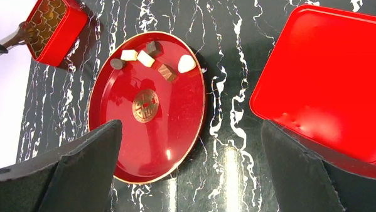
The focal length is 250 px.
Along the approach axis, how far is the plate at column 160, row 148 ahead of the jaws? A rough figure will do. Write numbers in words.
One hundred forty millimetres

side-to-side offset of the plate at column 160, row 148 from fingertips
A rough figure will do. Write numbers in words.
Left by sixty millimetres

